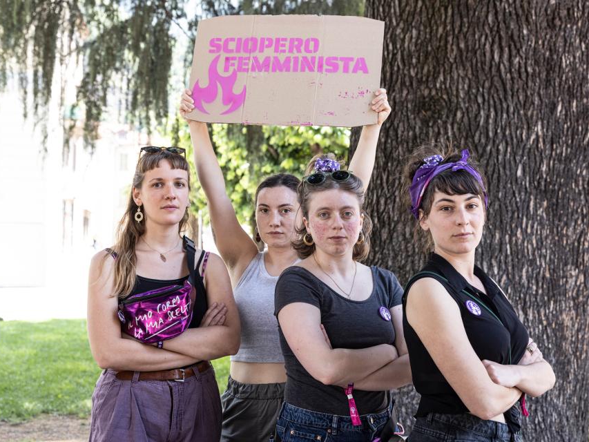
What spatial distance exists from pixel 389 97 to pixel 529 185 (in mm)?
733

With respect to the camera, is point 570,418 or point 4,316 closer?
point 570,418

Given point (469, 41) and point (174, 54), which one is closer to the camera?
point (469, 41)

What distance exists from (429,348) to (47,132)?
395 cm

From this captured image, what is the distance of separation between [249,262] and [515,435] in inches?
45.5

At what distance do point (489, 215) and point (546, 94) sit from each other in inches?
22.7

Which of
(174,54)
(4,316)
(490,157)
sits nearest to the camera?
(490,157)

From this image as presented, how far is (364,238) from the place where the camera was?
7.38 feet

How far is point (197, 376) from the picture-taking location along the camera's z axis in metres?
2.29

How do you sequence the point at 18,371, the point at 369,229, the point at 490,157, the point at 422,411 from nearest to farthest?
the point at 422,411 → the point at 369,229 → the point at 490,157 → the point at 18,371

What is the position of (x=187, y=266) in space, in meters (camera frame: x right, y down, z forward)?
(-0.37, 0.16, 2.36)

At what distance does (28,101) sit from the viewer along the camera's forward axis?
4854mm

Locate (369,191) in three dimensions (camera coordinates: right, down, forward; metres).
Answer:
(0.35, -0.14, 3.24)

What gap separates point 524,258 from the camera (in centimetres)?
293

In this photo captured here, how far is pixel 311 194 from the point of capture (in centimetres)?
206

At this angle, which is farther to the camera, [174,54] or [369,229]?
[174,54]

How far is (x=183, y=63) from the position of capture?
5.13 meters

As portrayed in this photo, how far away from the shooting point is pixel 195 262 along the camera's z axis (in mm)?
2367

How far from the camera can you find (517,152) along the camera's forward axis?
2.92 m

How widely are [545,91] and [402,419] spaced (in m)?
1.56

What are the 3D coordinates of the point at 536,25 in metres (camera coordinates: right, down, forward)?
(1.04, -0.84, 2.93)

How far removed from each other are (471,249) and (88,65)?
383 cm

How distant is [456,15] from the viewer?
118 inches
